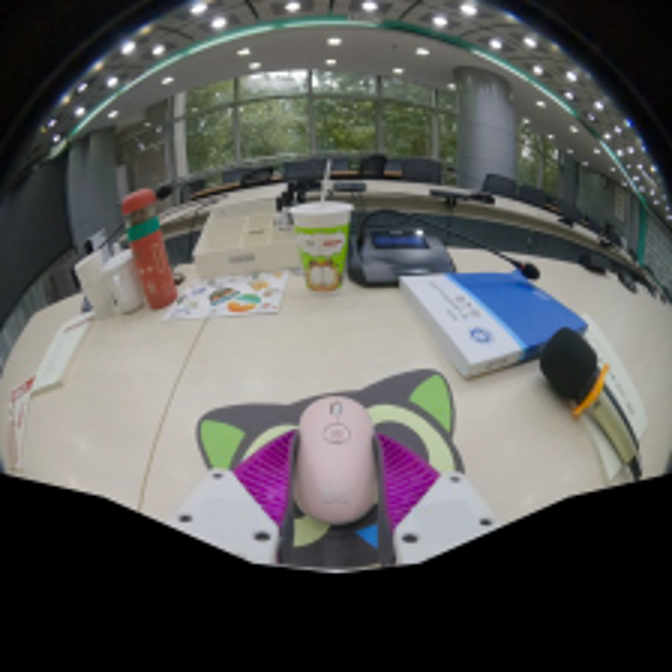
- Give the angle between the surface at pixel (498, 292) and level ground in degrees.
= 1
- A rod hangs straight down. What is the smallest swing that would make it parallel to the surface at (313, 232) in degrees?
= 1
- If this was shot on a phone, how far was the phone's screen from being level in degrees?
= 51
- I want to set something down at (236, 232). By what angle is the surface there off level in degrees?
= 32
